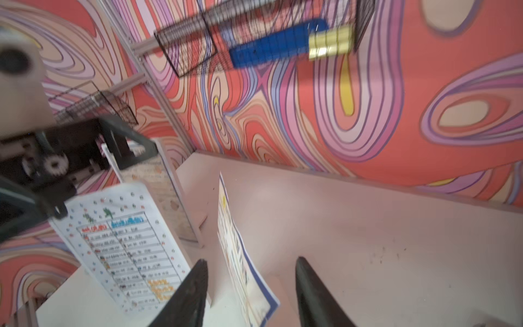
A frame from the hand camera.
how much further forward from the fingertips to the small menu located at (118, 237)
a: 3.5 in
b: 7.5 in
b

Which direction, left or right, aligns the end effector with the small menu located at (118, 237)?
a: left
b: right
a

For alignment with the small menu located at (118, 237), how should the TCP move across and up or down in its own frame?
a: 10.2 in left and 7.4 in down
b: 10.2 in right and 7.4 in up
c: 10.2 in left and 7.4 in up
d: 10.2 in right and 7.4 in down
a

